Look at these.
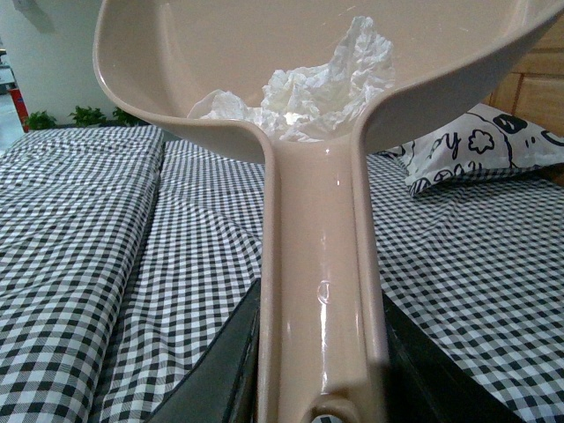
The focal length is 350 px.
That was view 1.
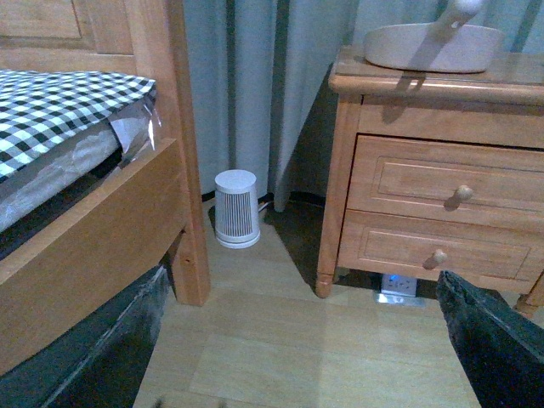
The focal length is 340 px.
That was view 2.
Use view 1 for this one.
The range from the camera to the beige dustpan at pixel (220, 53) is 20.6 cm.
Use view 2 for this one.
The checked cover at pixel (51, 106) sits 34.0 cm from the camera.
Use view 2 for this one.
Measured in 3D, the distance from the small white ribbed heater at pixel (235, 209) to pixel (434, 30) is 58.1 cm.
